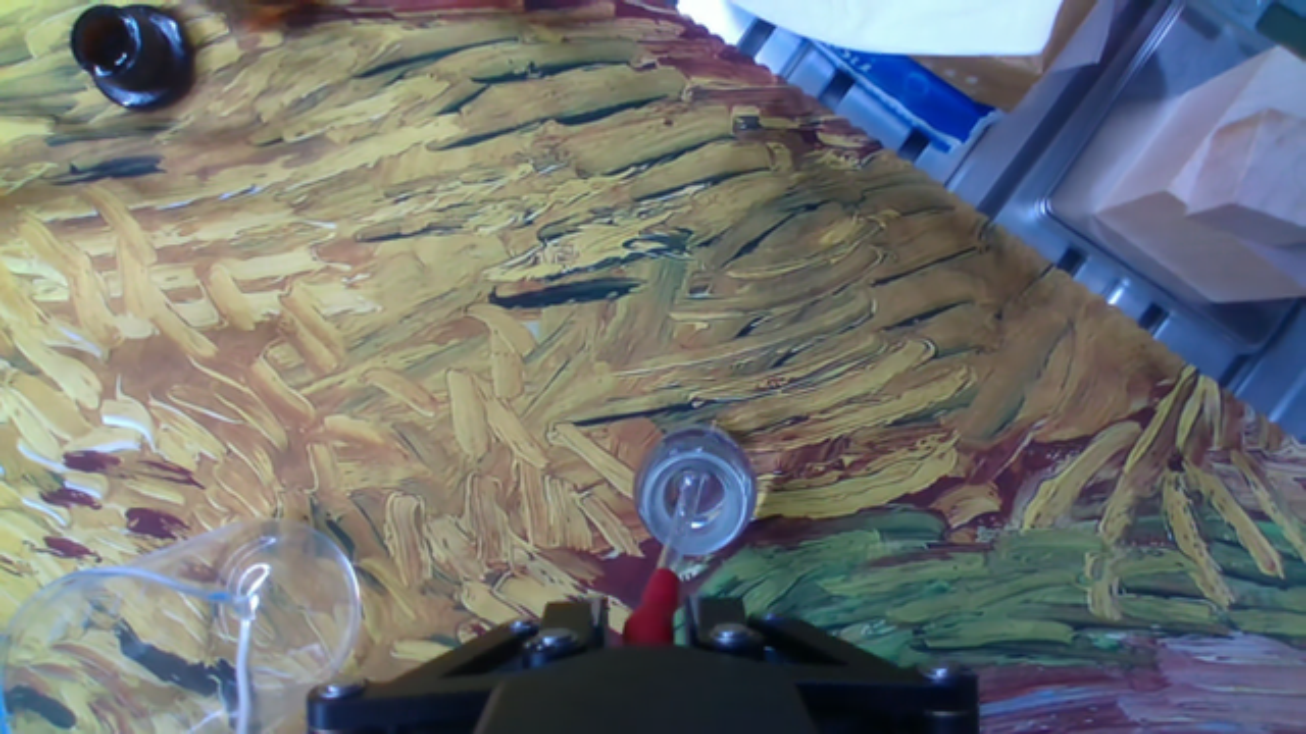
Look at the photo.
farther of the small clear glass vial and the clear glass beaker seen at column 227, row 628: clear glass beaker
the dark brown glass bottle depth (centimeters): 38
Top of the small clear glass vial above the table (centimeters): 7
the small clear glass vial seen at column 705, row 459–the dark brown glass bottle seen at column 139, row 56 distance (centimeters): 29
